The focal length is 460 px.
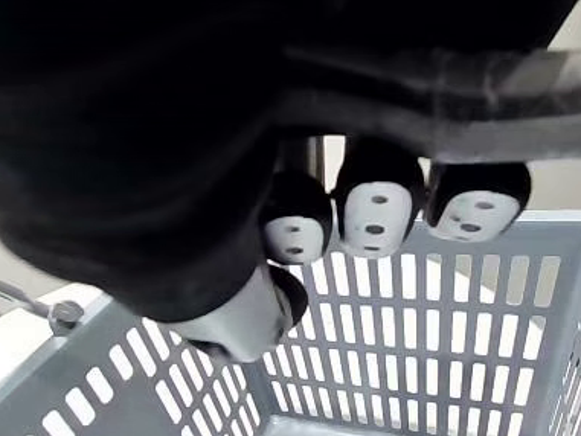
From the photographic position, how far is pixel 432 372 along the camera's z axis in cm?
30.5

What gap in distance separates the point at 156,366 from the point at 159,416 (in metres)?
0.03

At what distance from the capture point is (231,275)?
7.6 cm

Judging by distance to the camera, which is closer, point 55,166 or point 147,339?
point 55,166

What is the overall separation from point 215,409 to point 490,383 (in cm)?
18.6

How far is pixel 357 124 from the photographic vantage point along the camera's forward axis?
71mm

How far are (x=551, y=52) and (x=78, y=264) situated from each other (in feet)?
0.24

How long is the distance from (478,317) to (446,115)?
0.786 feet

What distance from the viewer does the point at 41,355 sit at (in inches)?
8.08

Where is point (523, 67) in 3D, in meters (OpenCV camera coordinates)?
(0.032, -0.020, 0.066)

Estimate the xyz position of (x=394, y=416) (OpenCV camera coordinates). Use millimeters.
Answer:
(80, 153, 338)

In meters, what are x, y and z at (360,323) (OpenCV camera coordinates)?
(0.048, 0.072, 0.306)

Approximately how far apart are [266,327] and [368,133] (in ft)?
0.15

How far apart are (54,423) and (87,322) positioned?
0.159 ft

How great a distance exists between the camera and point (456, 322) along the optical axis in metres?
0.28

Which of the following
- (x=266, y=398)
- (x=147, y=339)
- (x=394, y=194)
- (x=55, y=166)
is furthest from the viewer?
(x=266, y=398)

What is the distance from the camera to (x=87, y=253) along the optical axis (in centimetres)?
6.6

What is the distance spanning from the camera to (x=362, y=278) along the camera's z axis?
0.941ft

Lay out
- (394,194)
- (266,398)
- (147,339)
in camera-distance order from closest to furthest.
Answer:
1. (394,194)
2. (147,339)
3. (266,398)

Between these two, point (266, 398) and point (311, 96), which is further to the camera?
point (266, 398)

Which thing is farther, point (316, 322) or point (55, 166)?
point (316, 322)

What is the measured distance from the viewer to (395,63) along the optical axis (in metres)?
0.07

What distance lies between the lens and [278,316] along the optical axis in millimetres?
99
